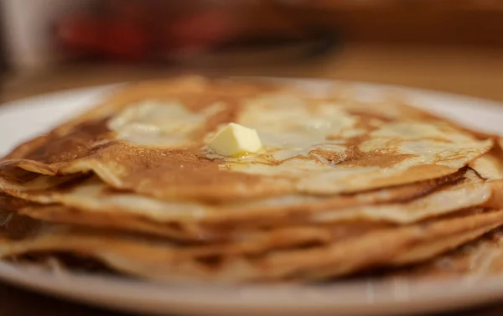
Query: camera to the pancake at 256,220 distance pls
Result: 36.1 cm.
Query: What's the range from the camera to the pat of butter?
Result: 41.7 cm.
Query: depth from camera for the surface at 469,250
Result: 39.2 cm.
Query: Find the depth of the surface at 56,260.
Result: 37.7 cm.
Query: does the surface at 257,206 sit further than 66 cm away from the lens
Result: No.
Query: How far into the scene is the surface at 450,213, counting from the camera?
Result: 38.5 cm.
